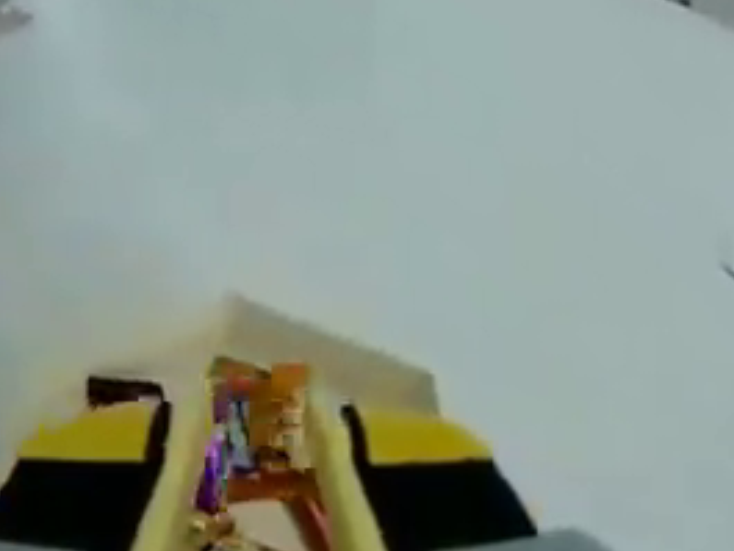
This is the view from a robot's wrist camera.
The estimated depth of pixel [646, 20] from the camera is 76 cm.
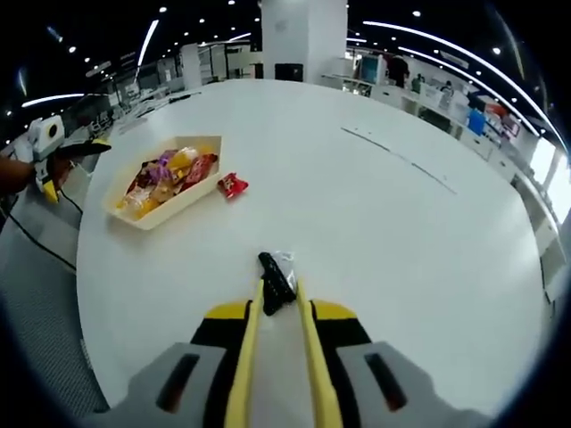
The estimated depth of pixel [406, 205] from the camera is 21 cm.
